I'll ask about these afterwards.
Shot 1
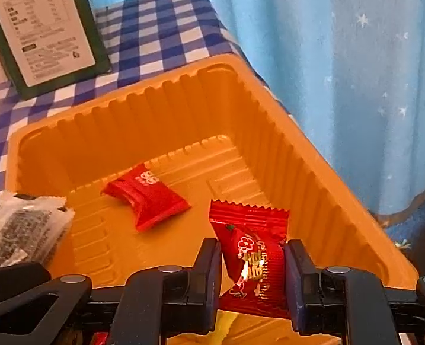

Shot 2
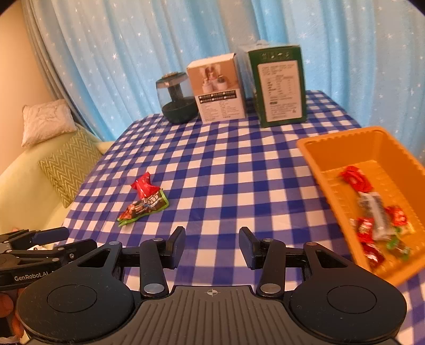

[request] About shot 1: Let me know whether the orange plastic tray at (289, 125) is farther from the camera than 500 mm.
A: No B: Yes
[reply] A
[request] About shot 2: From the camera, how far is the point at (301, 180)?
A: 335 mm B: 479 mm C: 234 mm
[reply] A
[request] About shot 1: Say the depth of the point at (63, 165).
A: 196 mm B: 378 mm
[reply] B
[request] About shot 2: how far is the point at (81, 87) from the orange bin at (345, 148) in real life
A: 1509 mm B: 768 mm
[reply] A
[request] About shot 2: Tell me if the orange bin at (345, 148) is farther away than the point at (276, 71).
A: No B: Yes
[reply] A
